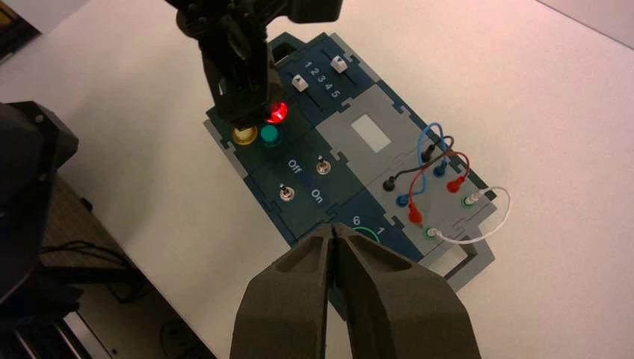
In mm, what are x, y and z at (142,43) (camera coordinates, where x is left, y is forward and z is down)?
(309, 573, -252)

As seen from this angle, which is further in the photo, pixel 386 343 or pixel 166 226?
pixel 166 226

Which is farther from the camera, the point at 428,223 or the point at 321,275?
the point at 428,223

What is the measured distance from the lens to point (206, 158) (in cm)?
49.2

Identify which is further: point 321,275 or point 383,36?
point 383,36

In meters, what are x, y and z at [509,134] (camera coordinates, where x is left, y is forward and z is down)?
(-0.287, 0.460, -0.069)

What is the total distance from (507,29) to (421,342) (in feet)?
1.972

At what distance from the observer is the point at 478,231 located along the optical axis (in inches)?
13.51

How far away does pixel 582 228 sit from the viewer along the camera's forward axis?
41.3 centimetres

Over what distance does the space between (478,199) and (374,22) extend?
1.171 ft

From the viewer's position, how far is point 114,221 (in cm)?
47.7

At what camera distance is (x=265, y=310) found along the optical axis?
0.234ft

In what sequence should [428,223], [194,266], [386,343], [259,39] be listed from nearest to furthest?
1. [386,343]
2. [259,39]
3. [428,223]
4. [194,266]

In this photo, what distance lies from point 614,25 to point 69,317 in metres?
0.905

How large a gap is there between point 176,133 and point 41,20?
1.220 ft

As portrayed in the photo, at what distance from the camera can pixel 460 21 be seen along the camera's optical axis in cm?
52.4

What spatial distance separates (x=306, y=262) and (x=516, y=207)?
0.435 metres

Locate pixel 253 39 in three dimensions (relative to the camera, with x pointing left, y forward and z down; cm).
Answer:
(5.1, 27.2, -12.2)

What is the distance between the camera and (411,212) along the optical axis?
13.78 inches

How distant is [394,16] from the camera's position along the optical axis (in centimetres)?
54.0

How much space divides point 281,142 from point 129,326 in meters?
0.423

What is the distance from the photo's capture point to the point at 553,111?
464mm

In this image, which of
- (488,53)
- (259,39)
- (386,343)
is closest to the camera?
(386,343)
